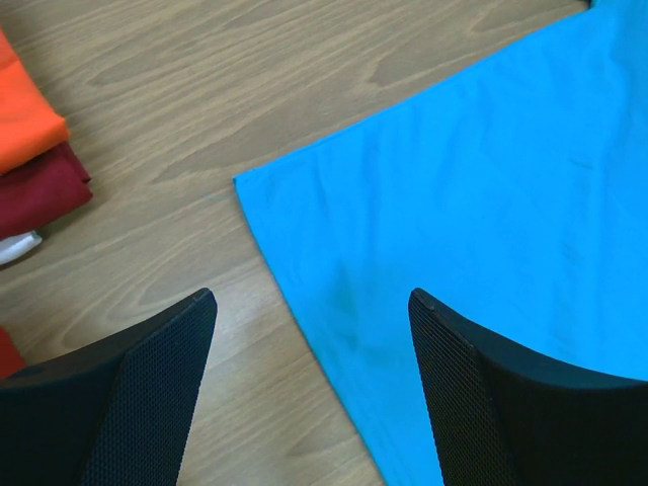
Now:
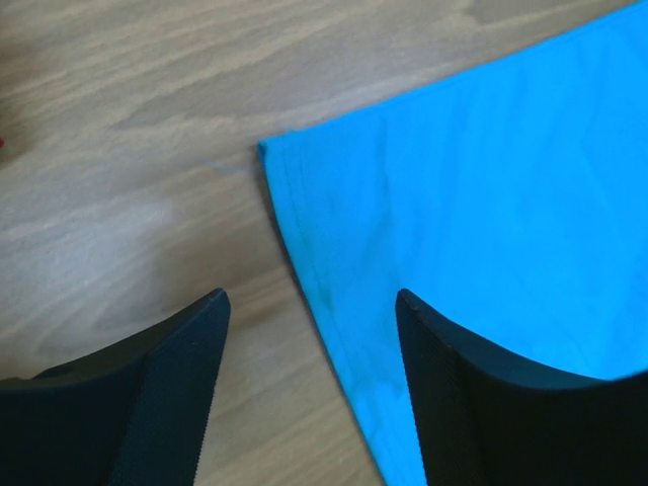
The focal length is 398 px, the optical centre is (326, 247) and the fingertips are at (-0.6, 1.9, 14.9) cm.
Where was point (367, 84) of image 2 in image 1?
[304, 136]
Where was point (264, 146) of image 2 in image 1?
[235, 179]
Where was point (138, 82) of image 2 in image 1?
[163, 157]
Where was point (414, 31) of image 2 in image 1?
[333, 99]
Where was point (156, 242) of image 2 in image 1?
[176, 246]
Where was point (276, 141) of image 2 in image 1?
[244, 175]
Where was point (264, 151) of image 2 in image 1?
[235, 182]
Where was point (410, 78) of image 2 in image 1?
[334, 127]
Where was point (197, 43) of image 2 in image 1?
[196, 130]
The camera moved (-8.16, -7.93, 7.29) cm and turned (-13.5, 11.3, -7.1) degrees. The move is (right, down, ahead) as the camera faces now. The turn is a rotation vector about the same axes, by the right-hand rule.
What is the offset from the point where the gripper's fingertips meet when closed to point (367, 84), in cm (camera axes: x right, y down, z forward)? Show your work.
Match in image 1: (304, 136)
Lens distortion: small
Corrected for the turn = (304, 136) rotated by (13.5, -11.3, 7.1) degrees = (239, 13)
Parallax in x = 239 - 367 = -128 px
Pixels from centre = 239 - 326 = -87 px
Depth = (focal length * move right - pixels from centre * move ahead) / parallax = (398 * (-8.16) - (-87) * 7.29) / (-128) = (-3247.68 - (-634.23)) / (-128) = -2613.45 / (-128) = 20.4 cm
Right of the camera = (x - centre x) * depth / focal length = (367 - 326) * 20.4 / 398 = 2.1 cm
Down from the camera = (y - centre y) * depth / focal length = (84 - 247) * 20.4 / 398 = -8.4 cm
Offset = (right, down, depth) - fingertips = (2.1, -8.4, 20.4) - (-0.6, 1.9, 14.9) = (2.7, -10.3, 5.5) cm
Between the fingers? no
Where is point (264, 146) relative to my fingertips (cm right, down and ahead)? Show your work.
Match in image 1: (235, 179)
Lens distortion: small
Corrected for the turn = (235, 179) rotated by (13.5, -11.3, 7.1) degrees = (153, 49)
Parallax in x = 153 - 264 = -111 px
Pixels from centre = 153 - 326 = -173 px
Depth = (focal length * move right - pixels from centre * move ahead) / parallax = (398 * (-8.16) - (-173) * 7.29) / (-111) = (-3247.68 - (-1261.17)) / (-111) = -1986.51 / (-111) = 17.9 cm
Right of the camera = (x - centre x) * depth / focal length = (264 - 326) * 17.9 / 398 = -2.8 cm
Down from the camera = (y - centre y) * depth / focal length = (146 - 247) * 17.9 / 398 = -4.5 cm
Offset = (right, down, depth) - fingertips = (-2.8, -4.5, 17.9) - (-0.6, 1.9, 14.9) = (-2.2, -6.4, 3.0) cm
Between the fingers? no
